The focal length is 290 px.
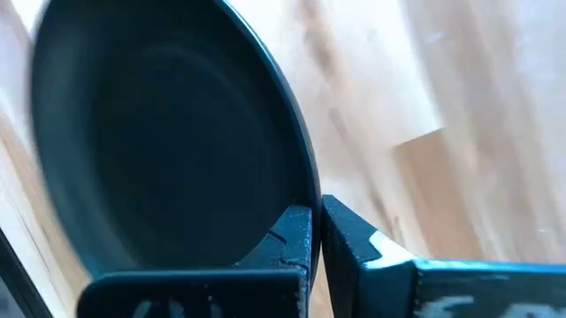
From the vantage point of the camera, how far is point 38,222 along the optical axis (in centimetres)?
20.9

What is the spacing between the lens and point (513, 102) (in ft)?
0.56

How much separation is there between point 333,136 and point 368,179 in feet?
0.12

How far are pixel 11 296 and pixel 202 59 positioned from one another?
249 millimetres

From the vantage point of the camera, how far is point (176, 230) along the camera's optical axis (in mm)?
155

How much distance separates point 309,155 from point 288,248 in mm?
52

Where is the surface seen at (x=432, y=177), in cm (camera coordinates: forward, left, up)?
(18.2, -9.2, -1.2)

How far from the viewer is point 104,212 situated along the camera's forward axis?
0.17 metres

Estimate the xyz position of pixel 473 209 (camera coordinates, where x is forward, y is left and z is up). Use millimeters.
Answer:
(184, -119, -33)

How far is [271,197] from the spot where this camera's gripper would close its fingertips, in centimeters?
2.6

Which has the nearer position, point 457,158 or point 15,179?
point 457,158

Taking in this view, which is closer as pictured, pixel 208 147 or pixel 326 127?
pixel 208 147

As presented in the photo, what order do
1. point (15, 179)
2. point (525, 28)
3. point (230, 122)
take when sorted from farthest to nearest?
point (15, 179), point (525, 28), point (230, 122)

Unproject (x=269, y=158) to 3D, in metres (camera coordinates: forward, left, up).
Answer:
(0.126, 0.008, 0.000)

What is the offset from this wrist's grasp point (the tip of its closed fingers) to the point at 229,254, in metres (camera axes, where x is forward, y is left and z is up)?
(0.034, 0.040, -0.029)

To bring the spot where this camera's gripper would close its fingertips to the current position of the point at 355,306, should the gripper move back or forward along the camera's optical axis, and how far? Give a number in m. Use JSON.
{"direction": "back", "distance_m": 0.044}

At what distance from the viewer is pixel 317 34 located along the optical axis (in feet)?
0.57

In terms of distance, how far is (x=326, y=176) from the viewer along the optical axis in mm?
187

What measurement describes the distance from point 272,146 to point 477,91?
134 mm

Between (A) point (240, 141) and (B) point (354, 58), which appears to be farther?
(B) point (354, 58)

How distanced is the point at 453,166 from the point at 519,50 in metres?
0.08

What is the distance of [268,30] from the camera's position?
0.17m

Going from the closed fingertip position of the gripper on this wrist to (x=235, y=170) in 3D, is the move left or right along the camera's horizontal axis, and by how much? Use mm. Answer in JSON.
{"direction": "left", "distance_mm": 35}

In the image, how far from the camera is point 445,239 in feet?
0.62

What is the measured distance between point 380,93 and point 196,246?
0.14 m

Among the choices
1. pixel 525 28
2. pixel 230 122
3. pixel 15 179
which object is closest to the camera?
pixel 230 122

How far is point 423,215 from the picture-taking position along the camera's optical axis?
0.19 meters
